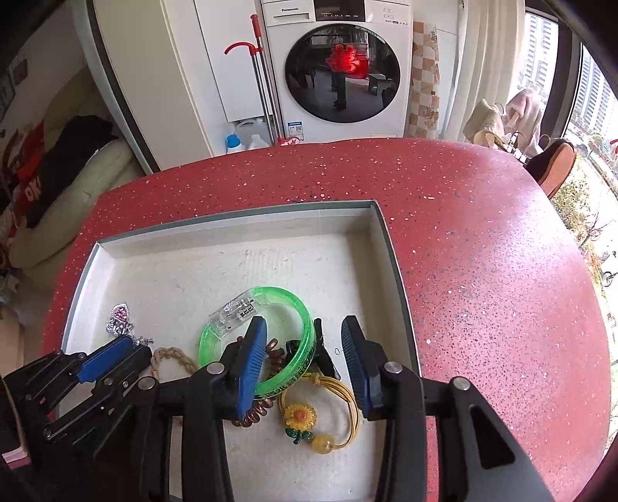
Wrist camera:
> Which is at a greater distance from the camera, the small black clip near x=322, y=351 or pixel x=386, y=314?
Between the small black clip near x=322, y=351 and pixel x=386, y=314, the greater distance from the camera belongs to pixel x=386, y=314.
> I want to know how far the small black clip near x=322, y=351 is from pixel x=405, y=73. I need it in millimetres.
The distance separating the small black clip near x=322, y=351 and pixel x=405, y=73 is roughly 1158 millimetres.
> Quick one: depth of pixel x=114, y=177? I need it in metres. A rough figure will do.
Pixel x=114, y=177 sits 0.65 metres from the camera.
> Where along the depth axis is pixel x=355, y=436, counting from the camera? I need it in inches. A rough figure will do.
From the viewpoint of this photo, pixel x=355, y=436 is 5 inches away.
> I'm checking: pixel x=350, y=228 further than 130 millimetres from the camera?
yes
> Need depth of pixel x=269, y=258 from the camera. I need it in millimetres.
Relative to the camera, pixel x=269, y=258 sits at a depth of 193 millimetres.
